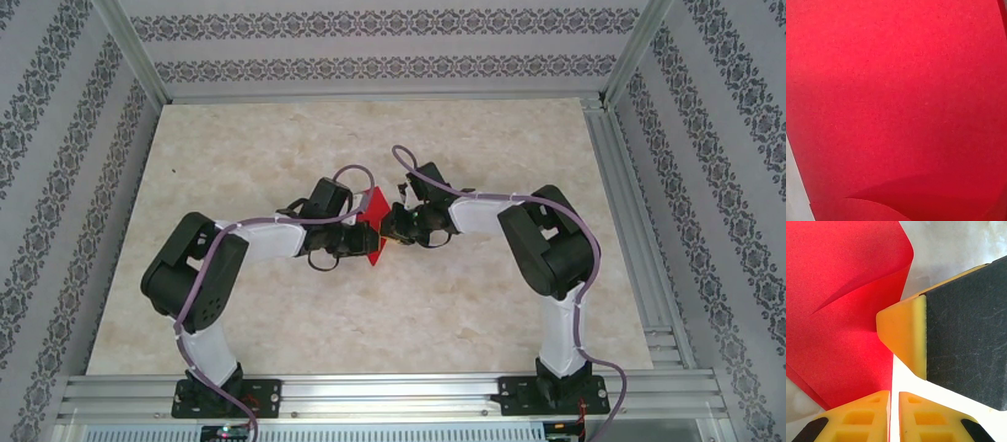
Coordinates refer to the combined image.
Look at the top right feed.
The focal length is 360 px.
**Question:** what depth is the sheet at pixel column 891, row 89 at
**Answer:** Around 90 mm.

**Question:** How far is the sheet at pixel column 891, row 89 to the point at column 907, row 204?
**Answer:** Around 30 mm.

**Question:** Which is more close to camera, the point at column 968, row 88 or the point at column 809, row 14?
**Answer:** The point at column 968, row 88.

